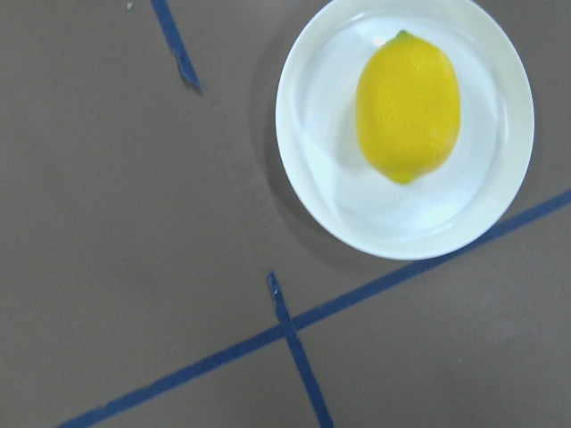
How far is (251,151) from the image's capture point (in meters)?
0.293

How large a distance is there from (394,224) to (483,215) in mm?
65

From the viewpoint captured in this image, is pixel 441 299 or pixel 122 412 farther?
pixel 441 299

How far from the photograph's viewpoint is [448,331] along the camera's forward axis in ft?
1.001

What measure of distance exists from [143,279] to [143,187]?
2.49 inches

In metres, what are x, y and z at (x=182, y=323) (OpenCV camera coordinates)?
(-0.070, 0.072, 0.282)

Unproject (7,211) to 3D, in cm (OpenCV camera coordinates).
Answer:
(-18.7, -0.3, 27.8)

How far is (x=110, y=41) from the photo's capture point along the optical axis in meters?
0.285

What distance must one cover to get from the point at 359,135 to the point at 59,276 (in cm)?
22.6

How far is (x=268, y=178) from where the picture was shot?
11.61 inches

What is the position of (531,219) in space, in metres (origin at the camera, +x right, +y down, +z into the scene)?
(0.186, 0.003, 0.314)

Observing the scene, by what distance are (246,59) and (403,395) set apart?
265 millimetres

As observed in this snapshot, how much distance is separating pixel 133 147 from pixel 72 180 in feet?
0.152

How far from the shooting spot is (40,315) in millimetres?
275

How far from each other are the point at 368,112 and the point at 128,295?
0.203 m

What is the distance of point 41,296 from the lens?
0.909 feet

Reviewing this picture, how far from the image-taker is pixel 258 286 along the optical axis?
29.2 centimetres

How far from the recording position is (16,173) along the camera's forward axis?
0.279 meters

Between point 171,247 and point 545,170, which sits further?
point 545,170

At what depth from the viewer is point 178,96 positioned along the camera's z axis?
289 millimetres
